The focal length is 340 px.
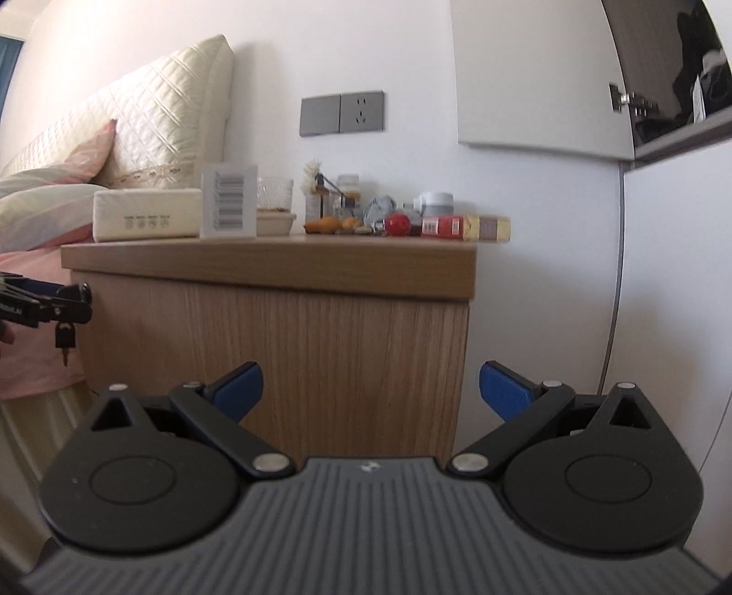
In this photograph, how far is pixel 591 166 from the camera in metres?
0.509

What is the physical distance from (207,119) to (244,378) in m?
0.680

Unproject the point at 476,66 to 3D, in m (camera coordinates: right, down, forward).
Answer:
(0.192, -0.400, 0.514)

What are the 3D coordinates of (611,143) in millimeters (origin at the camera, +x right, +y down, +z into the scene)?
(439, -257, 469)

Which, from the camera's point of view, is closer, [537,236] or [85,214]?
[85,214]

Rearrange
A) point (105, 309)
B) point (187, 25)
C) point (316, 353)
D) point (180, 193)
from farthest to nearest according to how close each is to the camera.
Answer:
point (187, 25)
point (180, 193)
point (105, 309)
point (316, 353)

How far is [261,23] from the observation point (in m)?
0.614

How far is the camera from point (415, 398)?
17.3 cm

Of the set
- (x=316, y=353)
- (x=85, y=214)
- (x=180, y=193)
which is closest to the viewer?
(x=316, y=353)

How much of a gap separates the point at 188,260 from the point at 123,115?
2.439 ft

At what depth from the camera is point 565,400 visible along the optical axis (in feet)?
0.250

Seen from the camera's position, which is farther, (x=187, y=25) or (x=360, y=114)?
(x=187, y=25)

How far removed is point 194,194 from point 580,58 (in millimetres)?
696

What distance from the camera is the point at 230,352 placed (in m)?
0.203

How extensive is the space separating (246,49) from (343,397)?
82.0cm

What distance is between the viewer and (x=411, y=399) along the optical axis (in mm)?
173

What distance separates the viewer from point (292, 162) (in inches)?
25.49

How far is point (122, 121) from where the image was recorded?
0.589 m

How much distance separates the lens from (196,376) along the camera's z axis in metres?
0.216

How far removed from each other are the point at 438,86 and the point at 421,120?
0.080 metres

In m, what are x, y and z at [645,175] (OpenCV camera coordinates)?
(0.451, -0.179, 0.404)

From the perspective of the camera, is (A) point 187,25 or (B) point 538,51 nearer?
(B) point 538,51

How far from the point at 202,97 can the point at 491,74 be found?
57.6 cm
